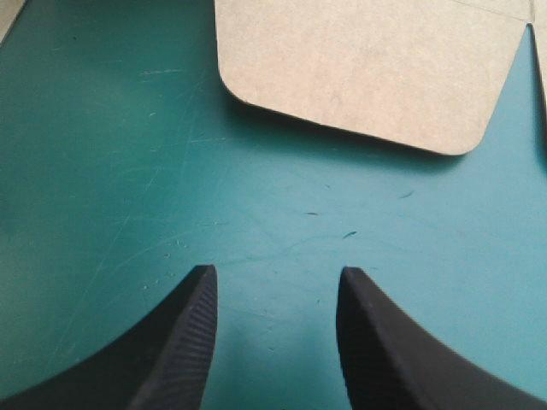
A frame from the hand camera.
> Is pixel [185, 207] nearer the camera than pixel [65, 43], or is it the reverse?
Pixel [185, 207].
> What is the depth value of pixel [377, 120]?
7 in.
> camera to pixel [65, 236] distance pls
6 in.
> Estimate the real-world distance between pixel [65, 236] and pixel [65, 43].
4 in.
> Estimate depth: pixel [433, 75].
7 in.
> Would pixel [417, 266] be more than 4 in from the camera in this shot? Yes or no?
Yes.
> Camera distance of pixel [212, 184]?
7 in.
